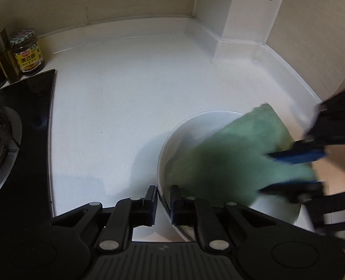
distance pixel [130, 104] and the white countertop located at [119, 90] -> About 3.9 centimeters.
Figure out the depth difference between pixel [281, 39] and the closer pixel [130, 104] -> About 6.7 centimeters.
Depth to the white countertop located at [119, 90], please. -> About 30.8 centimeters.
